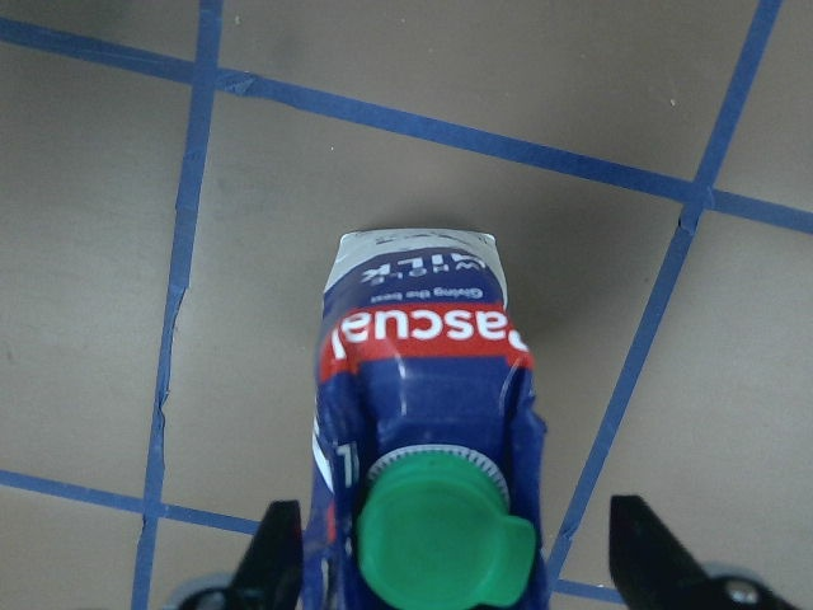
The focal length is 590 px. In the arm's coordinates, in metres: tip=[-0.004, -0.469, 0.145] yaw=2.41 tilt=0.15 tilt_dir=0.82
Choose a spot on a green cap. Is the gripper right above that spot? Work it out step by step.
Green cap: pixel (441, 543)
Where the gripper would land: (432, 343)
Gap right in the image ≈ -0.005 m
Gap up in the image ≈ 0.024 m (measured in the arm's xy plane; from this camera angle, the point appears below the landing spot)
Image right, in the arm's axes = (cos(yaw), sin(yaw)) = (cos(2.41), sin(2.41)) = (-0.744, 0.668)
Image up, in the arm's axes = (-sin(yaw), cos(yaw)) = (-0.668, -0.744)
Move = gap right * image right + gap up * image up = -0.005 * (-0.744, 0.668) + 0.024 * (-0.668, -0.744) = (-0.012, -0.021) m
Target = tip + move = (-0.004, -0.469) + (-0.012, -0.021) = (-0.016, -0.490) m
Distance to move = sqrt((-0.012)^2 + (-0.021)^2) = 0.024 m
Lined up (within 0.02 m)? 0.024 >= 0.02, so no
